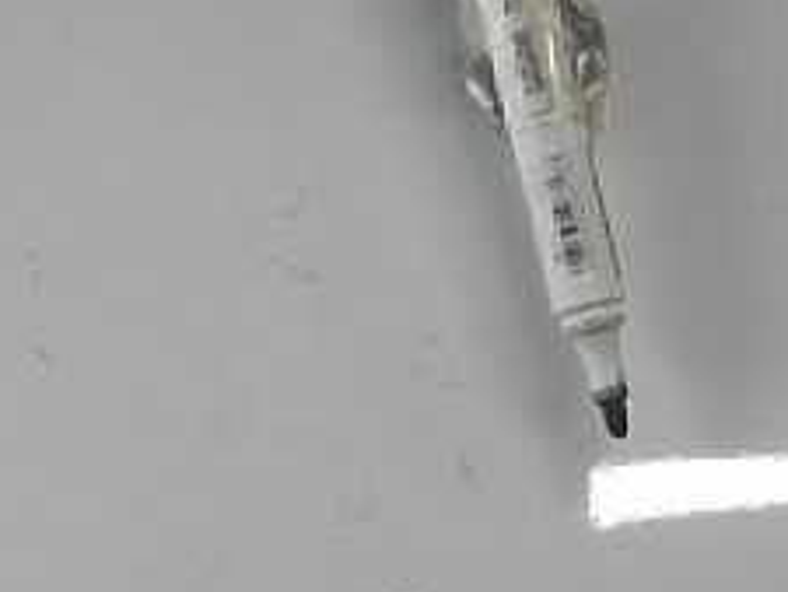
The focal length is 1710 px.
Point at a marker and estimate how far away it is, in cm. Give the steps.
Position in the image: (537, 57)
Edge pixels: (481, 107), (606, 87)
Apparent span = sqrt((606 - 481)^2 + (107 - 87)^2) = 127 px
True span ≈ 2.6 cm
Distance = focal length * true span / apparent span = 1710 * 2.6 / 127 = 35.0 cm
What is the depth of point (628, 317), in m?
0.354
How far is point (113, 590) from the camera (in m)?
0.355
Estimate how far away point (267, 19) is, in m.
0.365
